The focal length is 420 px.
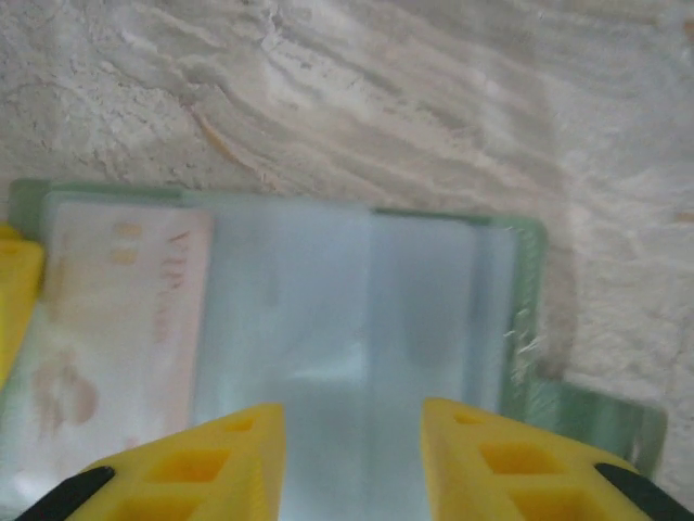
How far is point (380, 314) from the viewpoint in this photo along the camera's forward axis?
11.5 cm

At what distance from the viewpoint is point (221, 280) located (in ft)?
0.390

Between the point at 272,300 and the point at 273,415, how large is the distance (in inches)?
1.53

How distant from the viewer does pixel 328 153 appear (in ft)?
0.396

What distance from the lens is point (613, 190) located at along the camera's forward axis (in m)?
0.110

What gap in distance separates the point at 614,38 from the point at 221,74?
10.9 cm

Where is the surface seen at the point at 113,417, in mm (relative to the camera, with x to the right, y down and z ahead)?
(-68, 45, 122)

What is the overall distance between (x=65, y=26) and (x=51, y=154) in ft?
0.135

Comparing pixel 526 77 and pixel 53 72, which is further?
pixel 53 72

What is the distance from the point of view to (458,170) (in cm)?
11.5

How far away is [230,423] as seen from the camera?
80 millimetres

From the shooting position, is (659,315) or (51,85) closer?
(659,315)

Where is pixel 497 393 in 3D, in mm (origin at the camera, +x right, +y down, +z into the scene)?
(40, 35, 112)

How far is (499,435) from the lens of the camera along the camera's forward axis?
7.3 cm

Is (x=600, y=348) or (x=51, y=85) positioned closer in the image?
(x=600, y=348)

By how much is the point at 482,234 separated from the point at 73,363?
123mm

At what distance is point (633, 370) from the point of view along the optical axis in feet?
0.354
